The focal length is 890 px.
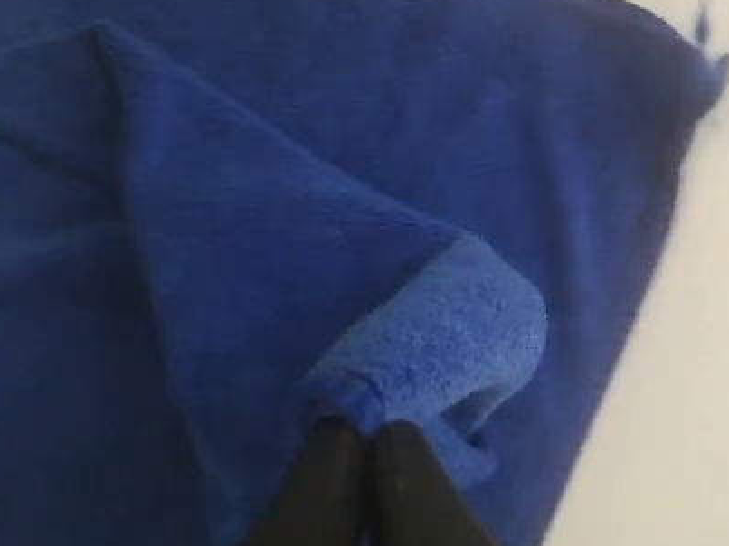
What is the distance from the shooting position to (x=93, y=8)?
290 mm

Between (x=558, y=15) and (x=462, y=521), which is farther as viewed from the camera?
(x=558, y=15)

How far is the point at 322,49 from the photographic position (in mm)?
282

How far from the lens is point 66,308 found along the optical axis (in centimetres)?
27.7

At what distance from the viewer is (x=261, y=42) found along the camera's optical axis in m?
0.28

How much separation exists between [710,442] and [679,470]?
0.01 meters

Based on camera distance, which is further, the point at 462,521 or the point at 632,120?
the point at 632,120

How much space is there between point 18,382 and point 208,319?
0.208 ft

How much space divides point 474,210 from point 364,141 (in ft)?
0.14

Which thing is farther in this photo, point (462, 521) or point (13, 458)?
point (13, 458)

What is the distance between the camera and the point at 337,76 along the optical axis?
0.922ft

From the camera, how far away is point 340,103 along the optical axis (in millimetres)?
280

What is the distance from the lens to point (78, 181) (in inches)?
11.11

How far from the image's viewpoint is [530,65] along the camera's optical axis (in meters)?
0.29

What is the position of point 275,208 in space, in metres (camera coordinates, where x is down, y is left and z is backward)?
(-0.020, 0.027, -0.271)

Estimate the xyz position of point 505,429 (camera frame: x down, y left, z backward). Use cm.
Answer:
(4.8, -4.3, -27.6)

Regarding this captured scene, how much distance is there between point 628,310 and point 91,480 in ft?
0.57

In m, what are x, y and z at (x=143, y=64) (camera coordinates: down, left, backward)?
(-0.067, 0.071, -0.285)

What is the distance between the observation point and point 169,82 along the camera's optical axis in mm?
284

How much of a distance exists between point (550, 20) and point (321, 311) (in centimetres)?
12.4

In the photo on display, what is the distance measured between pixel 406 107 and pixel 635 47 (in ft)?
0.26
